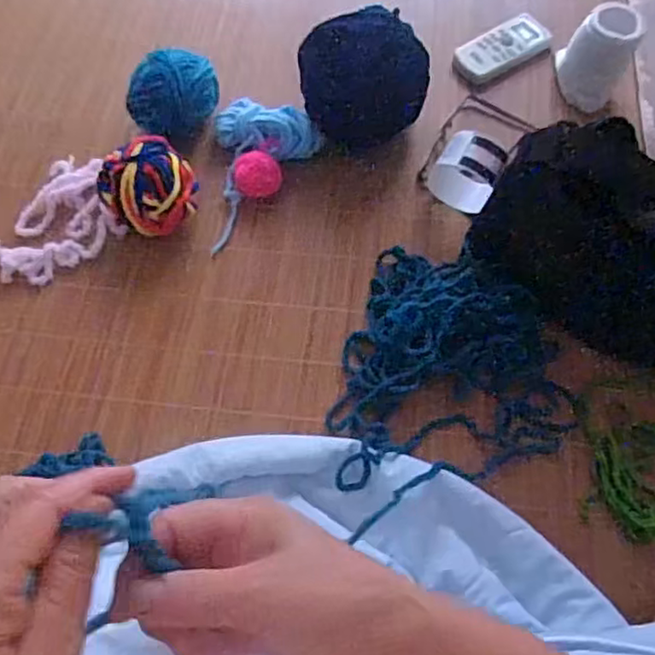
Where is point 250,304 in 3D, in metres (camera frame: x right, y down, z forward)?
(-0.079, -0.024, 0.659)

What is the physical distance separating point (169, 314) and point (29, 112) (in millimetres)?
330

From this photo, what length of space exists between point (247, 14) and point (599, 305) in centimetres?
57.5

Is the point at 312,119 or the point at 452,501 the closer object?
the point at 452,501

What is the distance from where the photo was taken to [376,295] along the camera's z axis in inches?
25.04

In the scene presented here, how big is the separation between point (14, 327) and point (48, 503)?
0.465m

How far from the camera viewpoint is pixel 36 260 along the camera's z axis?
670 mm

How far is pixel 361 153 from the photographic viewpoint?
2.324 feet

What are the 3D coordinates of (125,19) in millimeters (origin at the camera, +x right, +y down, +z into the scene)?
(-264, -404, 838)

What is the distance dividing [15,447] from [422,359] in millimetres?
383

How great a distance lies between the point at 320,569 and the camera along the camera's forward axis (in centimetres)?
27.4

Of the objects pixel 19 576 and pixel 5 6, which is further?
pixel 5 6

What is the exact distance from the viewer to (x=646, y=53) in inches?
31.26

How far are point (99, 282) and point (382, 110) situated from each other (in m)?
0.354

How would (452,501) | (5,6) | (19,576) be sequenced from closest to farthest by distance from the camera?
(19,576)
(452,501)
(5,6)

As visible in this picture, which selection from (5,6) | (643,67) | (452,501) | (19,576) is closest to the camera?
(19,576)

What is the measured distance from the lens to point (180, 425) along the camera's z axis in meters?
0.608

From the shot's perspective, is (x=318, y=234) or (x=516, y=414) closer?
(x=516, y=414)

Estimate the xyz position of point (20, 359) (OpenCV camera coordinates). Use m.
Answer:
(-0.305, 0.031, 0.637)

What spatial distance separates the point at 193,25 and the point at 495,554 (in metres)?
0.719

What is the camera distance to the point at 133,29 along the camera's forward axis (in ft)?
2.713

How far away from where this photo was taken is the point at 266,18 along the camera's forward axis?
83.1 cm

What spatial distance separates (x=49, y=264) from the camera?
0.673 m
